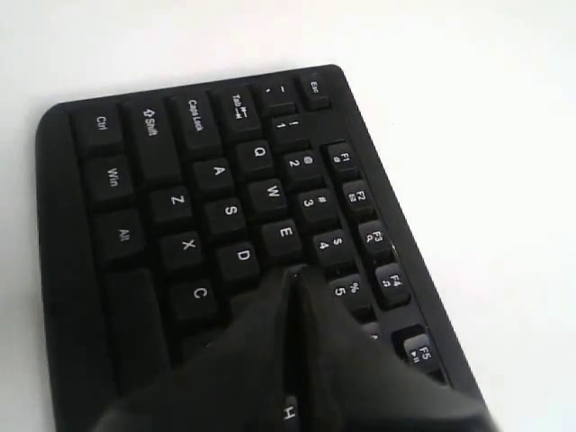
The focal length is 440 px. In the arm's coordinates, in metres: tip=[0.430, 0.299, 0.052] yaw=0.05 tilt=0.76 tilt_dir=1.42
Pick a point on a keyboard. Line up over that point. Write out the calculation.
Keyboard: at (178, 191)
Where the gripper would land: (258, 339)
Gap right in the picture ≈ -0.036 m
Gap up in the picture ≈ 0.054 m
Picture right, in the arm's axes = (cos(yaw), sin(yaw)) = (cos(0.05), sin(0.05)) = (0.999, 0.050)
Picture up, in the arm's axes = (-sin(yaw), cos(yaw)) = (-0.050, 0.999)
Move = gap right × picture right + gap up × picture up = -0.036 × (0.999, 0.050) + 0.054 × (-0.050, 0.999) = (-0.039, 0.052) m
Goal = tip + move = (0.430, 0.299) + (-0.039, 0.052) = (0.391, 0.351) m
Length of the move = √((-0.039)² + 0.052²) = 0.065 m
Lined up already (within 0.02 m)? 0.065 ≥ 0.02, so no
